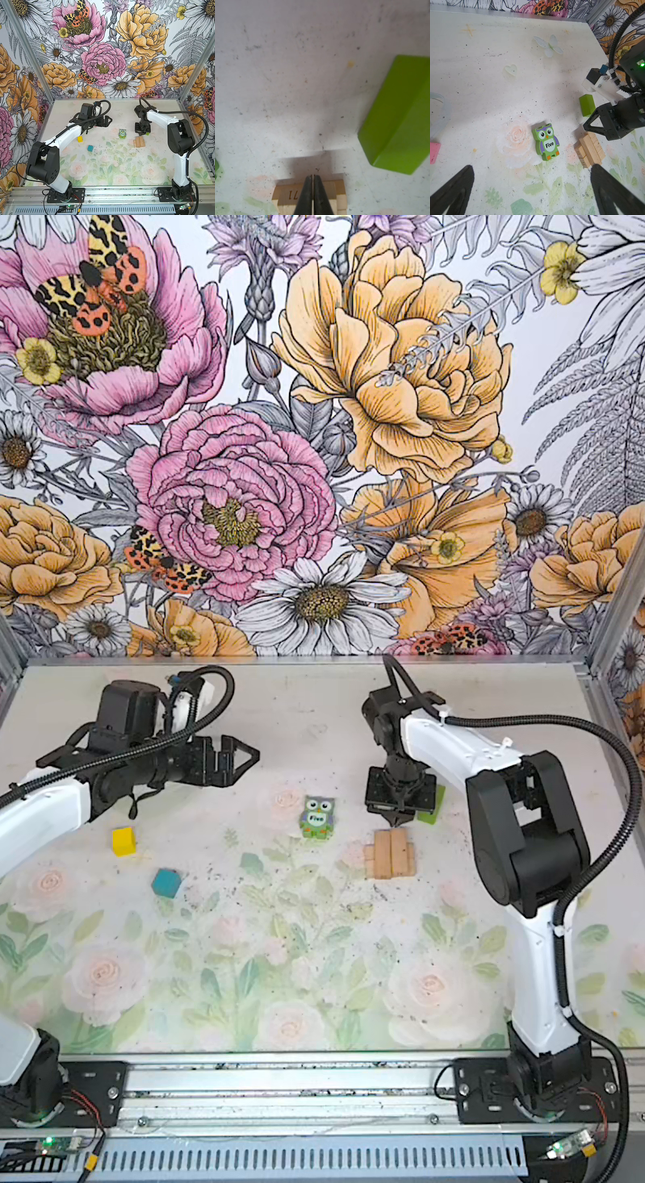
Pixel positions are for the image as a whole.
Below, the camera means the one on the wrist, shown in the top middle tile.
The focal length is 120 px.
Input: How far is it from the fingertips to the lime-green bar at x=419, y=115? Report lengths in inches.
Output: 3.2 in
